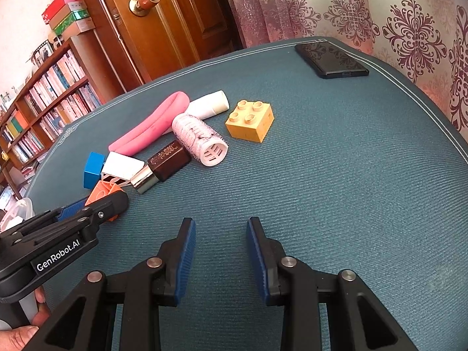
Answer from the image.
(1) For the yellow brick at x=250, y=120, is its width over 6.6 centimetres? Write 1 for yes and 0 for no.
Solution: 0
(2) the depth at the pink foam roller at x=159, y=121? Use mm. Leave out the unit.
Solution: 208
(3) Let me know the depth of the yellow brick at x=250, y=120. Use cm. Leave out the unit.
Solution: 16.3
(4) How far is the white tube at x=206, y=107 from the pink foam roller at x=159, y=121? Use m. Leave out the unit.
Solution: 0.054
